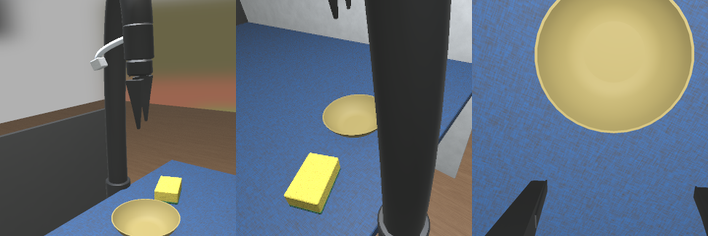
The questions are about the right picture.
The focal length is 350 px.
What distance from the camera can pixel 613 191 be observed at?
0.515 metres

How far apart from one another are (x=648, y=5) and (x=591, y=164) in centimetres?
23.2

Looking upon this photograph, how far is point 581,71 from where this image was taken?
44.1cm

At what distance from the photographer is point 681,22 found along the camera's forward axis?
37.6cm

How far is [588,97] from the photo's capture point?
1.454 ft

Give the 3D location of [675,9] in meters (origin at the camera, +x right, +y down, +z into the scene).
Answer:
(0.092, -0.116, 0.367)

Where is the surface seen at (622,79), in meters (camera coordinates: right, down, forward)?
(0.042, -0.050, 0.443)

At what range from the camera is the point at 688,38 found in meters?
0.379

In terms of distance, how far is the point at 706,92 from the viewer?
44.7 cm

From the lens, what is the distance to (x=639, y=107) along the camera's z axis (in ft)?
1.427

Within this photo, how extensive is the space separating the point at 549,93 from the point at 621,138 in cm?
12.8

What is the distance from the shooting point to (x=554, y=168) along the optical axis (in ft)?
1.658

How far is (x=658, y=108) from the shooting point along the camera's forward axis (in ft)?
1.381

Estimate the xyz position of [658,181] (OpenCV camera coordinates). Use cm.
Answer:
(10.1, 9.4, 50.5)
